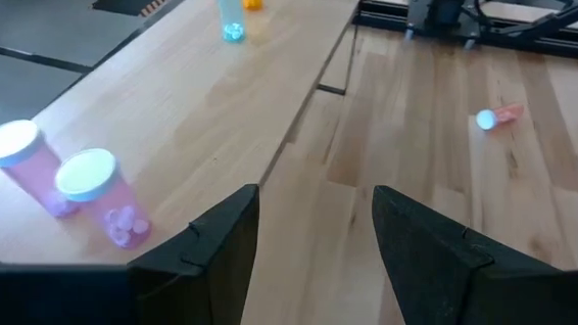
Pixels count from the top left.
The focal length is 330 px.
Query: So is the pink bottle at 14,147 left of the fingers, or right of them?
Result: I'd say left.
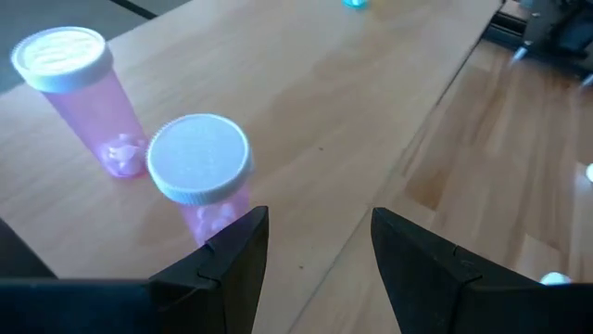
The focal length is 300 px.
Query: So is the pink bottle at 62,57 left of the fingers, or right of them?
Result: I'd say left.
